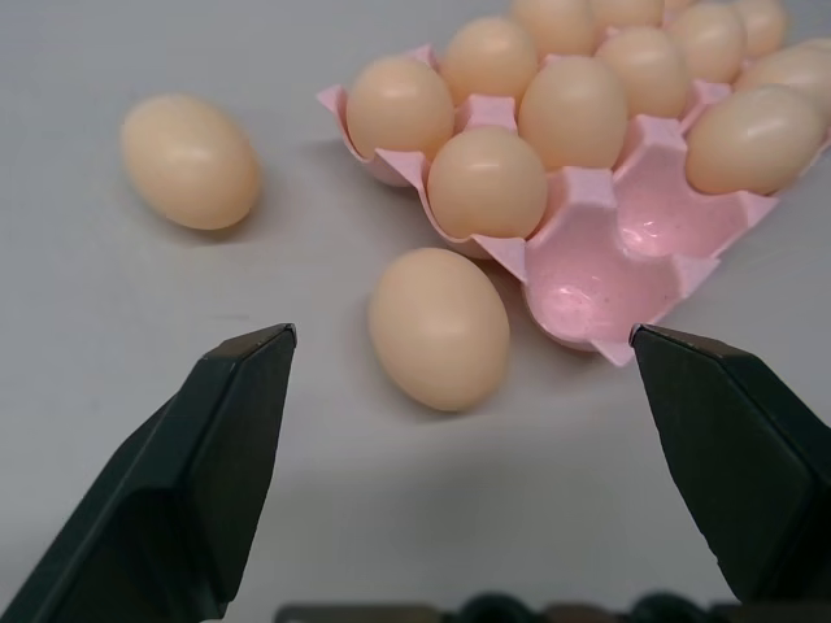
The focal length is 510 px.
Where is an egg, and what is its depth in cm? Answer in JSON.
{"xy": [439, 334], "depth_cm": 13.0}
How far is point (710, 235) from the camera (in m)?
0.180
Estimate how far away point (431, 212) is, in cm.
16.3
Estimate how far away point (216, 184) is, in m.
0.153
